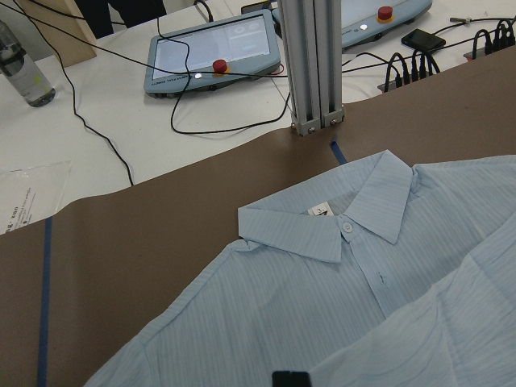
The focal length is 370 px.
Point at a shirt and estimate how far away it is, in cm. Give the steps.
Position in the image: (293, 292)
Endpoints: (259, 200), (346, 346)
Apparent span = √((346 - 259)² + (346 - 200)²) = 170 px
Physical span ≈ 19.4 cm
Depth = focal length × physical span / apparent span = 370 × 19.4 / 170 = 42.2 cm
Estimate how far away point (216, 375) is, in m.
0.354
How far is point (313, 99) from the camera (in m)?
0.471
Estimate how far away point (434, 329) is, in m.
0.337
